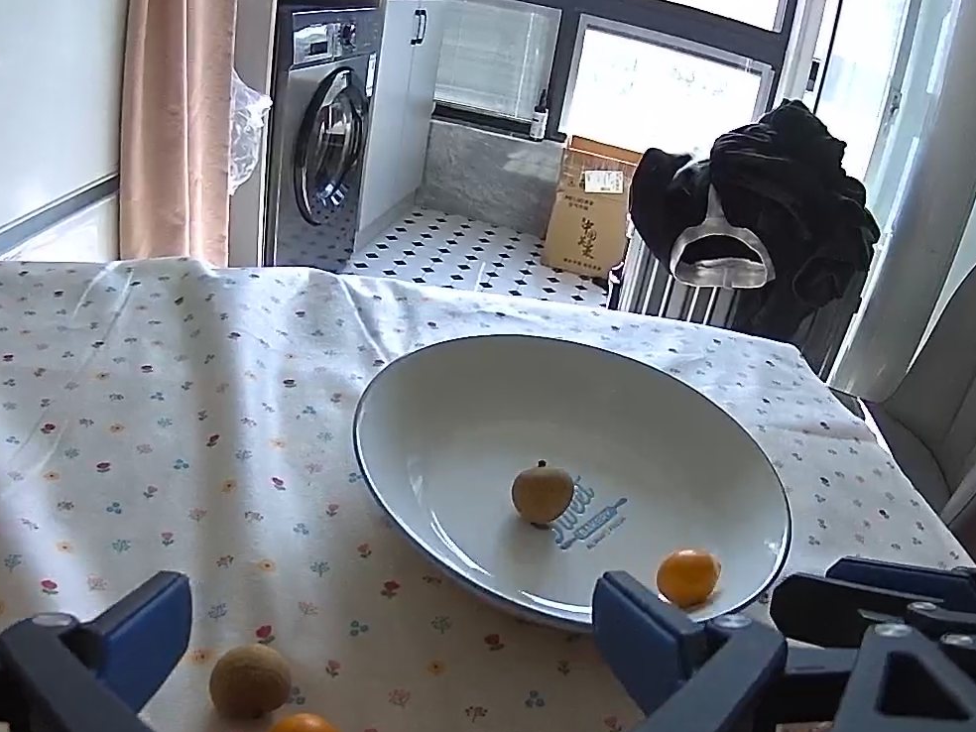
Operator: Judging by the photo, is the white bowl @ (405, 430) more to the left or more to the right than the small orange kumquat @ (687, 576)?
Options: left | right
Robot: left
Operator: width of the tan longan @ (541, 488) less than 1.7 cm?
Options: No | Yes
Robot: No
Operator: If the tan longan @ (541, 488) marks the destination, how far should the small orange kumquat @ (687, 576) travel left/right, up/down and forward/back as the camera sees it?
Options: 5 cm left / 3 cm down / 5 cm forward | 5 cm right / 3 cm up / 5 cm forward | 5 cm right / 3 cm down / 5 cm forward | 5 cm left / 3 cm up / 5 cm forward
Robot: 5 cm left / 3 cm up / 5 cm forward
Operator: Image-space vertical direction of the white bowl @ (405, 430) relative to the small orange kumquat @ (687, 576): up or down?
Options: down | up
Robot: up
